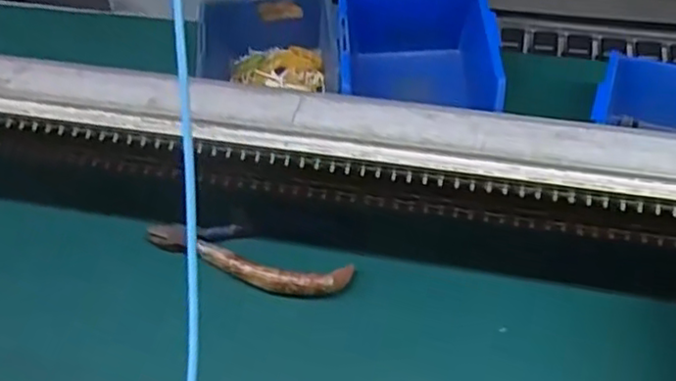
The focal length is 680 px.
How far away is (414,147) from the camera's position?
0.405m

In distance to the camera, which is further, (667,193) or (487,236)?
(487,236)

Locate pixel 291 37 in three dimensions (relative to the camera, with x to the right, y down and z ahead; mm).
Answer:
(-42, -139, 626)

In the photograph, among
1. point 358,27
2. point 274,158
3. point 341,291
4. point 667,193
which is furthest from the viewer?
point 358,27

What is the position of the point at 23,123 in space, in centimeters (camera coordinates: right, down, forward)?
(-20.9, -4.4, 45.8)

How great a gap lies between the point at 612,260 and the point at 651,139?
0.271 ft

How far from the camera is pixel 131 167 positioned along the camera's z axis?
1.537ft

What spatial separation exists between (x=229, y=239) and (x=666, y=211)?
30.1 cm

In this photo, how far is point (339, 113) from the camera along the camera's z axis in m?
0.426

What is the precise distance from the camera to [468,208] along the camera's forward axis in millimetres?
423

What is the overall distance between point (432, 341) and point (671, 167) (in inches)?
7.24

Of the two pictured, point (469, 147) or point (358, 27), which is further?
point (358, 27)

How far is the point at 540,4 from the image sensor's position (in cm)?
168.3

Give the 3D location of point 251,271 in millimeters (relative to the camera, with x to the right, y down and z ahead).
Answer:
(-61, 58, 478)

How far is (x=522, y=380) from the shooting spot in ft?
1.422

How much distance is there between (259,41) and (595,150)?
34.1 cm

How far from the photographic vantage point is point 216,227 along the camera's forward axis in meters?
0.509

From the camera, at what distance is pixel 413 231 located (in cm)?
45.1

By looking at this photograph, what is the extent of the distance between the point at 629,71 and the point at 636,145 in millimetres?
175

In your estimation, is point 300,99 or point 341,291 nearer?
point 300,99

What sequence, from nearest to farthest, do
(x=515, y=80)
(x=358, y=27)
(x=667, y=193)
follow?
(x=667, y=193)
(x=358, y=27)
(x=515, y=80)

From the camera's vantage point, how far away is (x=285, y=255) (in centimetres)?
51.7

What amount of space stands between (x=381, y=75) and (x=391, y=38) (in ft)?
0.107
